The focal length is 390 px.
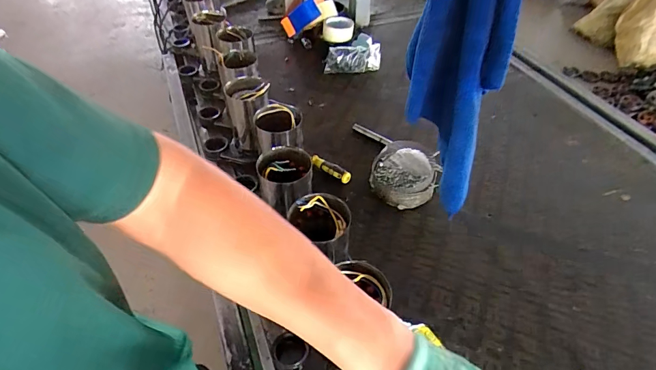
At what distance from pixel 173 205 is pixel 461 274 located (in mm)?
540

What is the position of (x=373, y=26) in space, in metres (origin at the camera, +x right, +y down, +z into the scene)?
(0.170, -0.592, 1.468)

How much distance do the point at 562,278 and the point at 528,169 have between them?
0.968 ft

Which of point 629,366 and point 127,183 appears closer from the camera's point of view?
point 127,183

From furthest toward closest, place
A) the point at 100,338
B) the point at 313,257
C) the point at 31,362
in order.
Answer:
the point at 313,257
the point at 100,338
the point at 31,362

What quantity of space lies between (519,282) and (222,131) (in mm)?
716

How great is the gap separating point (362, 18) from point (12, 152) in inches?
55.83

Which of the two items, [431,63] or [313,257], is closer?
[313,257]

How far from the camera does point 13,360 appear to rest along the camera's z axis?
0.194 meters

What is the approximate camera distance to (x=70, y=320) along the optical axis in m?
0.235

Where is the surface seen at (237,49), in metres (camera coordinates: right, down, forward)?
(-0.209, -0.313, 0.904)

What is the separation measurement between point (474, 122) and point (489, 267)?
14.54 inches

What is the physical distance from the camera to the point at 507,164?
36.05 inches

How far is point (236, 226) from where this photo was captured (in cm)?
32.5

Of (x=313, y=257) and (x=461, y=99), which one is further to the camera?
(x=461, y=99)

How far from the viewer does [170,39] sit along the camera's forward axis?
1.224 m

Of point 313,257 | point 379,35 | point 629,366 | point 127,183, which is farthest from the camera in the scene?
point 379,35

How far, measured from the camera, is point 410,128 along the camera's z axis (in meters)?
1.021

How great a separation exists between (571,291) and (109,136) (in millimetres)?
734

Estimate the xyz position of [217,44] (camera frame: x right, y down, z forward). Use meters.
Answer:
(-0.268, -0.342, 0.951)

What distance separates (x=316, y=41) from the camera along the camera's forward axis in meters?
1.190

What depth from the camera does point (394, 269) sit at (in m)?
0.703

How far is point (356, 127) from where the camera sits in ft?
3.203
